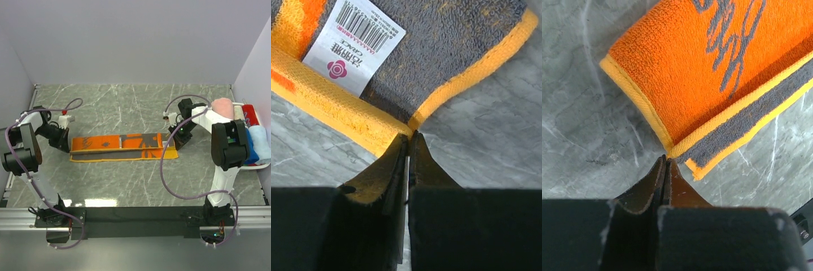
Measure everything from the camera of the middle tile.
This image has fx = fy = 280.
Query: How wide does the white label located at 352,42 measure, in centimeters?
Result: Roughly 3.1 centimeters.
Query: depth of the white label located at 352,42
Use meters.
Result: 0.126 meters from the camera.
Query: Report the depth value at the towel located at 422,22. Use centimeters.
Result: 11.2 centimeters or so.
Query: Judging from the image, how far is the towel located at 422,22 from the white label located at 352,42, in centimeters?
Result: That's roughly 3.5 centimeters.
